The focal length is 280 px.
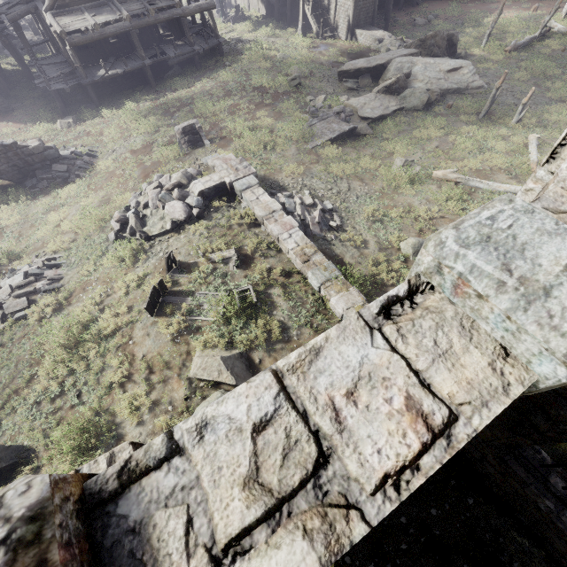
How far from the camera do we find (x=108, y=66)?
71.0ft

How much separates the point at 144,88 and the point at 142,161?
1363 cm

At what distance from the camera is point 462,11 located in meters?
32.1

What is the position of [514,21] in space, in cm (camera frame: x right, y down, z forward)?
(2197, -2492, 2698)

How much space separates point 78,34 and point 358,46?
76.1ft

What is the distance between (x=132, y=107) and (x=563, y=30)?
37.8 metres

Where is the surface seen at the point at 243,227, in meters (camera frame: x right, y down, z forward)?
(-1.50, -2.10, 10.56)

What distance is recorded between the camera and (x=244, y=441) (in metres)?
1.05

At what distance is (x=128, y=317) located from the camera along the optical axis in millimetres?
8789

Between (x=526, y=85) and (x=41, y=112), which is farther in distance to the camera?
(x=41, y=112)

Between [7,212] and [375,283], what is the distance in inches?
713

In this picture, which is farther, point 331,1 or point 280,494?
point 331,1

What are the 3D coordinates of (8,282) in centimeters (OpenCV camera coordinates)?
(-1043, -5, 1075)

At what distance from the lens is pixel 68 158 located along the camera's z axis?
54.0ft

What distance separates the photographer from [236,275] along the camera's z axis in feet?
30.2

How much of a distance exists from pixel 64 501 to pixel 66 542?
11 cm

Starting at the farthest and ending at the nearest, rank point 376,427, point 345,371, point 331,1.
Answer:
point 331,1, point 345,371, point 376,427

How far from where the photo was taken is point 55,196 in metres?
15.2

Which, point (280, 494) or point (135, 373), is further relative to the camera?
point (135, 373)

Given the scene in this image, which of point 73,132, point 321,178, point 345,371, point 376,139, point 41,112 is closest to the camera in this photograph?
point 345,371

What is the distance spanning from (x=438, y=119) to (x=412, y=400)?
64.8 feet

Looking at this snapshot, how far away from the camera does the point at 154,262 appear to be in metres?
10.1

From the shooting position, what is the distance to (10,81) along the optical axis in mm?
26156
